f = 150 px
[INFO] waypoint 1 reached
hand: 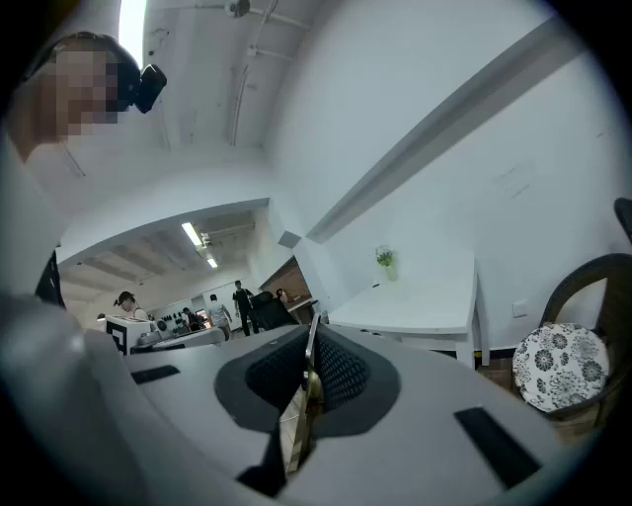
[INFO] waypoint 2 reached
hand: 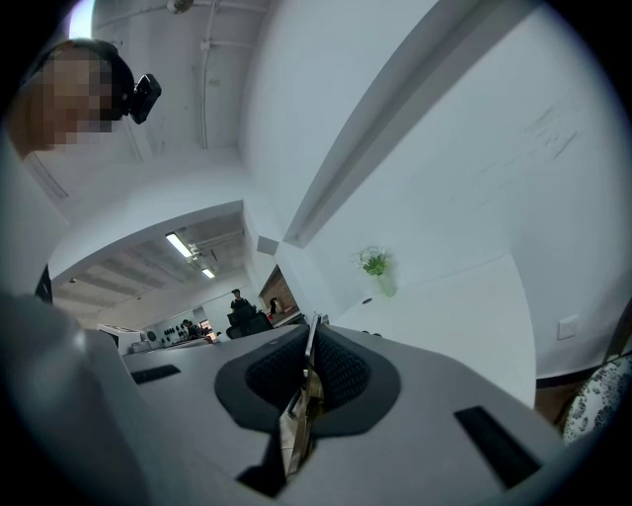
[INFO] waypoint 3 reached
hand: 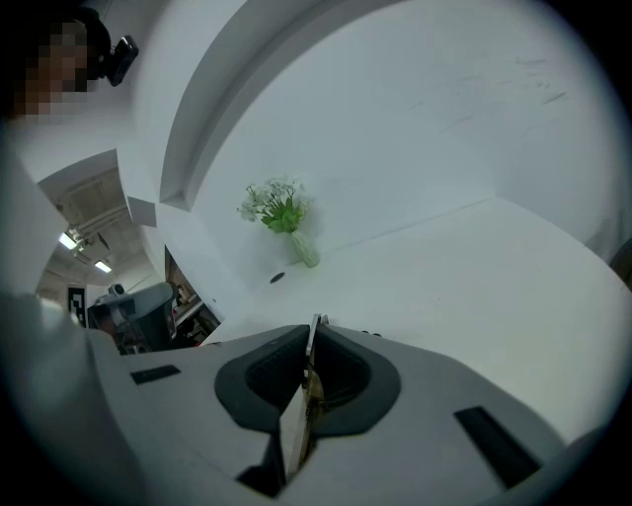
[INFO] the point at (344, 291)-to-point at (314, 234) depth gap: 8.1 inches
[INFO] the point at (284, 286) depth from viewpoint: 18.0 inches
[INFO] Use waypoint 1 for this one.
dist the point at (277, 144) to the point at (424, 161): 68.8 inches
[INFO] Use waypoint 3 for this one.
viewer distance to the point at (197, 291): 39.7 inches
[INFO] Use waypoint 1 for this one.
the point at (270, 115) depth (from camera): 63.3 inches
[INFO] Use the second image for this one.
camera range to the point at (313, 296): 55.0 inches
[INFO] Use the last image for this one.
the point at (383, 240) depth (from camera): 15.0 inches
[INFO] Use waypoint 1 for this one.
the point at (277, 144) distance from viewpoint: 66.1 inches
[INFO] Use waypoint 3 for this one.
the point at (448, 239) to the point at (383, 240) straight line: 6.4 inches
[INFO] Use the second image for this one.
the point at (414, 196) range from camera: 21.3 inches
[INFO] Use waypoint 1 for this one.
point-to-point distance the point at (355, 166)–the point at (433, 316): 38.3 inches
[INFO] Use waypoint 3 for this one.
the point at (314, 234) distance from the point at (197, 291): 45.4 inches
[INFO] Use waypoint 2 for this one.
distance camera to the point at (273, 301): 133.3 inches
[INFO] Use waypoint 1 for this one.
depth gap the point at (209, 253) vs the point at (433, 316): 169.2 inches
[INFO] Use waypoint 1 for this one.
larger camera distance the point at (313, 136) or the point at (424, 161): the point at (313, 136)
